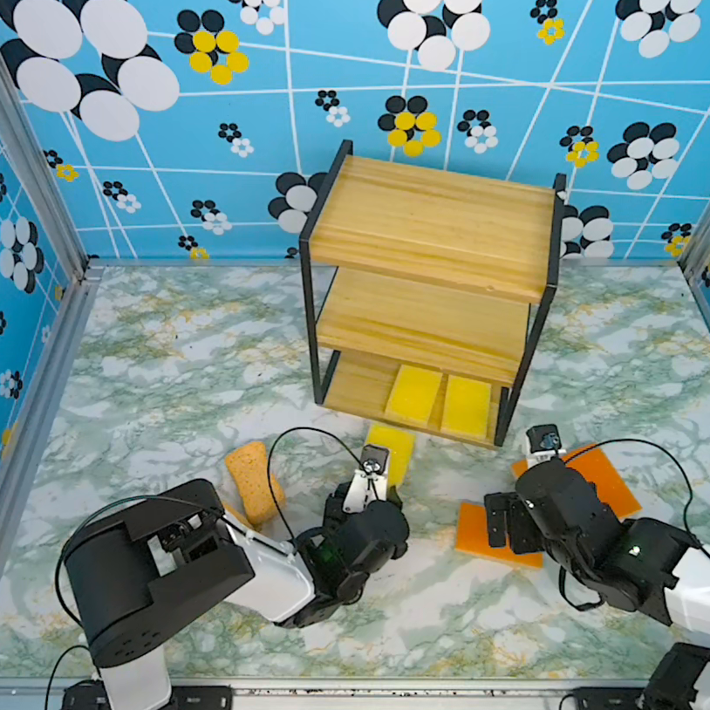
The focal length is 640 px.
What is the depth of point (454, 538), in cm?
89.2
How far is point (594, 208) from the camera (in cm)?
117.6
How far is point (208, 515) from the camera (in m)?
0.534
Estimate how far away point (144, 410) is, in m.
1.029
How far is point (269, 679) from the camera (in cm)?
78.9
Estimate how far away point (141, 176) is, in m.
1.123
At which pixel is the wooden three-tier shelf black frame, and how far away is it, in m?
(406, 265), 0.755 m
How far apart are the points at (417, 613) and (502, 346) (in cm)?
37.0
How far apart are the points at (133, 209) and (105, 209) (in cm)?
5.1
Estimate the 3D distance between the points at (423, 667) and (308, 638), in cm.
14.8
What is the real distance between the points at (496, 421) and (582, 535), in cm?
35.5
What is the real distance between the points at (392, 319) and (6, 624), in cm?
64.6
